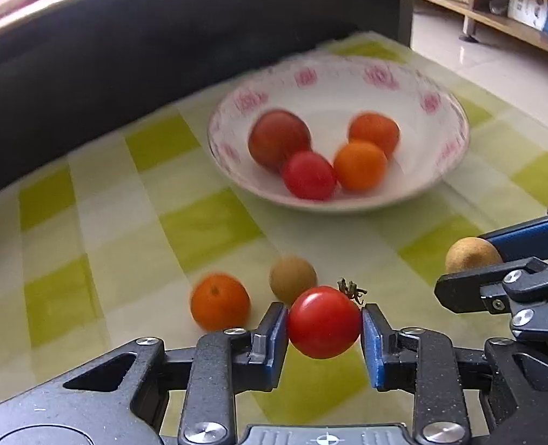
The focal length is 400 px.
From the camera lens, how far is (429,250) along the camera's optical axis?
230 millimetres

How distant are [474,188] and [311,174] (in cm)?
11.8

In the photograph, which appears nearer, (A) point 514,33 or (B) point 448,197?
(B) point 448,197

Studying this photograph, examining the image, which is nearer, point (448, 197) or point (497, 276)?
point (497, 276)

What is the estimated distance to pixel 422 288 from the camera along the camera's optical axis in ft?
0.700

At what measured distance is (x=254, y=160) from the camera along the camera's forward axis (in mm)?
268

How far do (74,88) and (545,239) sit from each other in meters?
0.358

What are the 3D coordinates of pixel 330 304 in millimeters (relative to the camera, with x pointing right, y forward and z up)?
(20, 141, -29)

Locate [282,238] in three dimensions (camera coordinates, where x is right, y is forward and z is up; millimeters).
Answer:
(5, 252, -10)

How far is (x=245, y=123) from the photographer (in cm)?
31.0

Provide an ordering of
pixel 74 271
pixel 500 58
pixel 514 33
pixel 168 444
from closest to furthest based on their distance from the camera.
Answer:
pixel 168 444
pixel 74 271
pixel 514 33
pixel 500 58

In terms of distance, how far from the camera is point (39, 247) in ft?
0.892

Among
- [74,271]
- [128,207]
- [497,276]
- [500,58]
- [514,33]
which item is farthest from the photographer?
[500,58]

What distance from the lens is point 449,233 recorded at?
0.771 ft

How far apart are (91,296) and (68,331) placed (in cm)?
2.8

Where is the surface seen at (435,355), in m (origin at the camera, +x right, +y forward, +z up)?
(0.038, 0.088, -0.032)

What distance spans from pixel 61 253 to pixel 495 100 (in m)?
0.389

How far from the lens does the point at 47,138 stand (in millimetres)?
325

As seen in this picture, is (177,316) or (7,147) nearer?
(177,316)

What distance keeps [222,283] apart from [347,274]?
7.2 cm

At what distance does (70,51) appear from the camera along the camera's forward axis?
287 mm

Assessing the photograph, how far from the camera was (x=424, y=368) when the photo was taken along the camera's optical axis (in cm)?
8.3

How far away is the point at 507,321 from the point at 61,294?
27.3 centimetres
